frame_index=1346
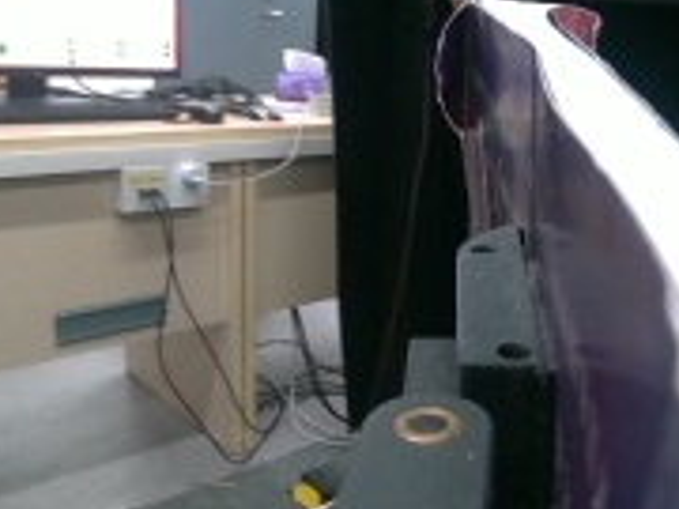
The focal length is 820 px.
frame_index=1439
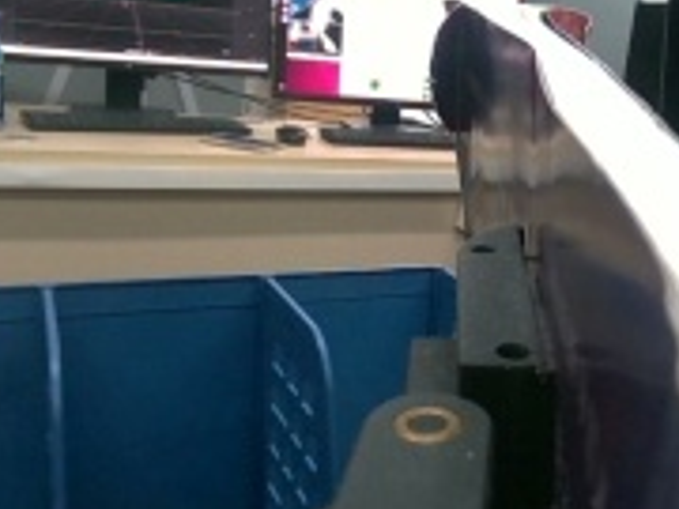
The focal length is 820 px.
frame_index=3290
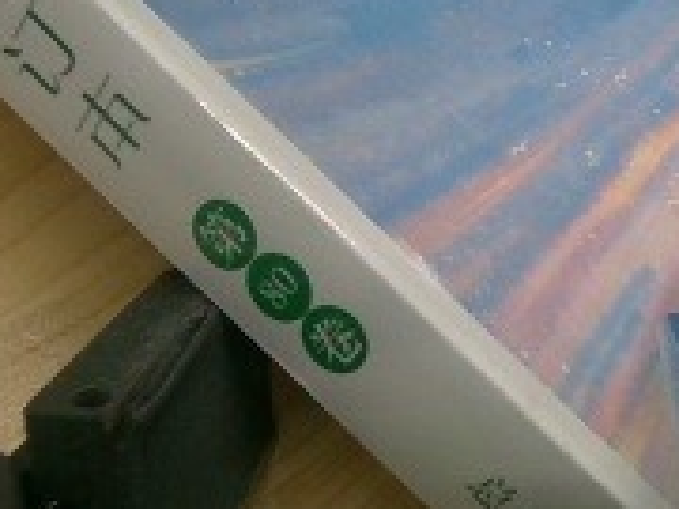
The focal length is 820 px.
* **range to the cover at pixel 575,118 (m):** 0.1
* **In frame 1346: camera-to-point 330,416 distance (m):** 2.1
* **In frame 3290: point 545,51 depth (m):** 0.1
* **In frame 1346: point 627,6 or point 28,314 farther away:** point 28,314
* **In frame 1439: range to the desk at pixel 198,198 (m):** 1.5
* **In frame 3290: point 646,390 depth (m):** 0.1
